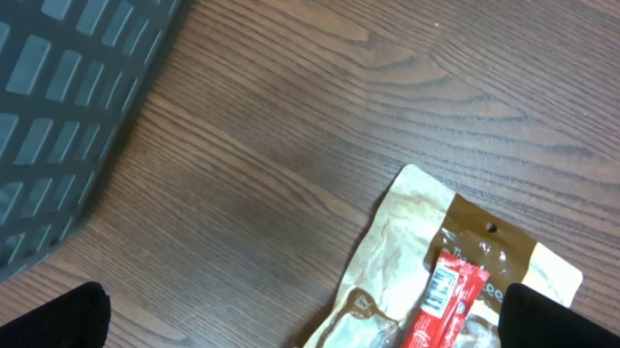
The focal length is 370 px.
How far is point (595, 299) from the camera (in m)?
0.273
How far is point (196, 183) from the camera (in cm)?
29.9
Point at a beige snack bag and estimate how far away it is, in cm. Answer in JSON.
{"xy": [428, 223], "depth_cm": 27.9}
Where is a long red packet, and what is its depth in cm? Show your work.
Location: (459, 278)
Edges: (418, 315), (456, 334)
Size in the image = sqrt((456 - 418)^2 + (334 - 315)^2) = 42 px
Physical size ≈ 2.8 cm
Distance = focal length * physical size / size in the image = 370 * 2.8 / 42 = 24.7 cm
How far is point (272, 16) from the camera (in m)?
0.291
